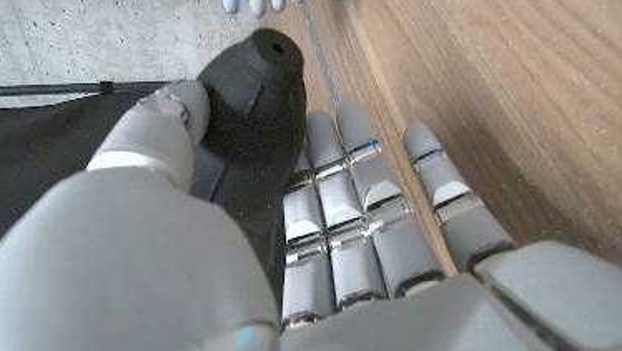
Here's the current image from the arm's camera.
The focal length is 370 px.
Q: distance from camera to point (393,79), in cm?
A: I'd estimate 31.4 centimeters.
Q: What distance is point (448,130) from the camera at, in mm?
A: 246 millimeters, roughly.
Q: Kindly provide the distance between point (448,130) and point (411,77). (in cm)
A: About 6.1 centimeters.
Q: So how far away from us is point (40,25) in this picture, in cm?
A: Looks like 79.7 centimeters.
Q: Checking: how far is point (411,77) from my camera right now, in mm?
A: Close to 289 millimeters.
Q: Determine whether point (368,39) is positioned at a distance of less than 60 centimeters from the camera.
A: Yes.
